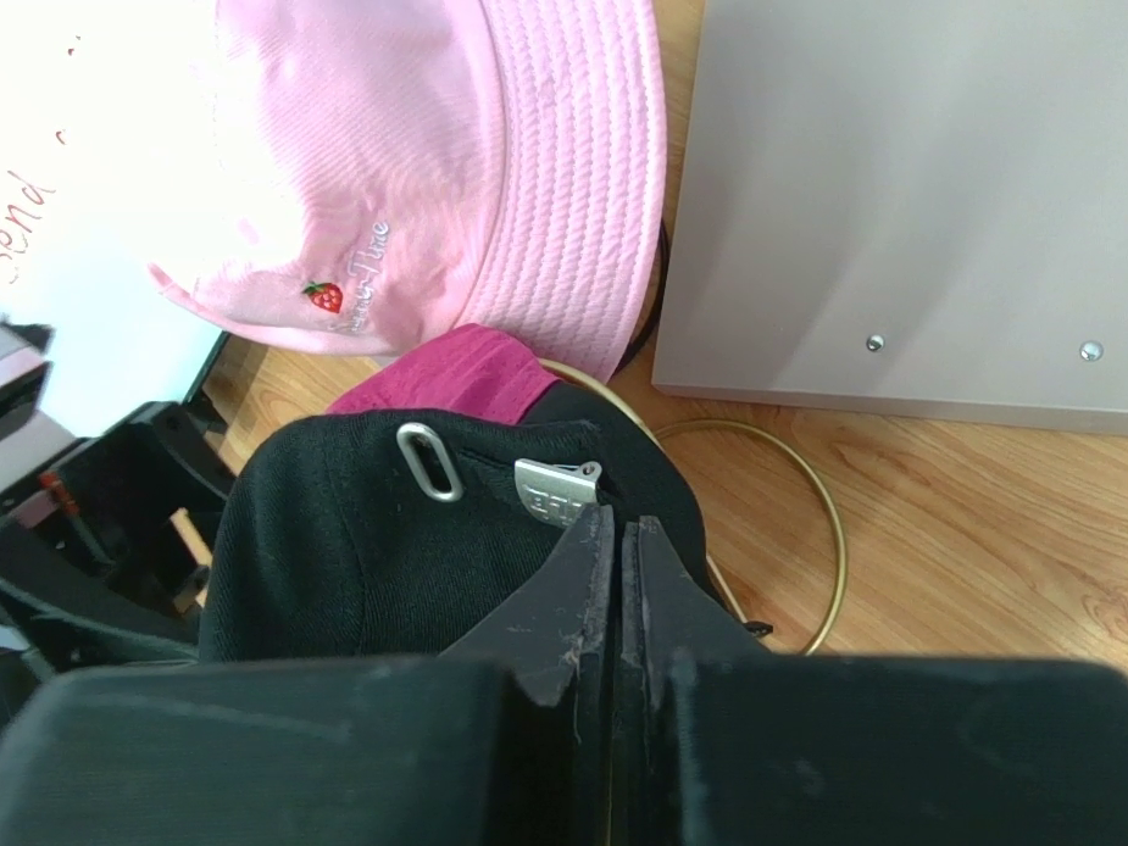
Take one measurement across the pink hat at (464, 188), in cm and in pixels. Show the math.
Real size: about 18.3 cm
Opposite edges: (122, 188), (662, 188)
Size in the image = 662 - 122 = 540 px
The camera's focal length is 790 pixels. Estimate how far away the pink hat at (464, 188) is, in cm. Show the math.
Distance = focal length * real size / size in the image = 790 * 18.3 / 540 = 26.8 cm
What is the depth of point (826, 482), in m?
0.389
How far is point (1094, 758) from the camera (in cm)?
3.2
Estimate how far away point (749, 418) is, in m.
0.409
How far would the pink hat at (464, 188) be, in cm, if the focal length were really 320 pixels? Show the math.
Distance = focal length * real size / size in the image = 320 * 18.3 / 540 = 10.8 cm
